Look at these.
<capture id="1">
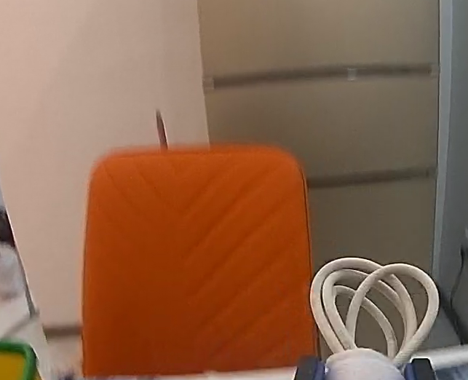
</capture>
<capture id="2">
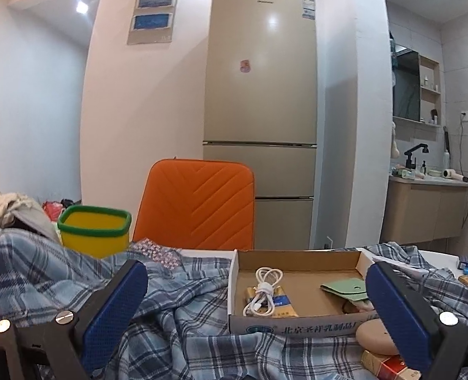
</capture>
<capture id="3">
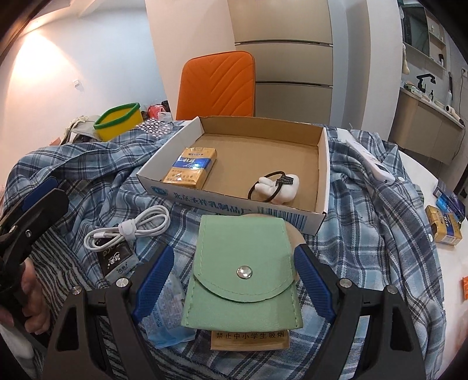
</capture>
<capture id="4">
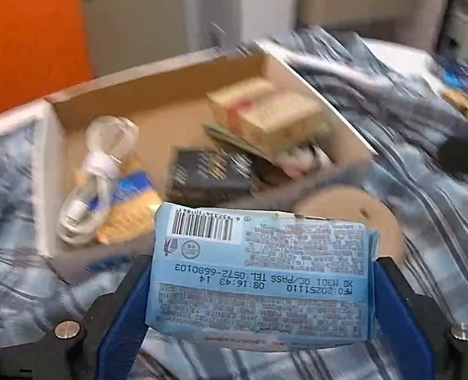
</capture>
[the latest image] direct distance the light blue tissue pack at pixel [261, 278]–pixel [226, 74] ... 28.8 cm
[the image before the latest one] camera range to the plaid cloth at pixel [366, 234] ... 15.3 cm
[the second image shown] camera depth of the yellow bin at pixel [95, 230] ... 38.5 cm
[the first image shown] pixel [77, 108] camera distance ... 148.5 cm
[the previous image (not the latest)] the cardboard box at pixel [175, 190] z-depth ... 20.5 cm
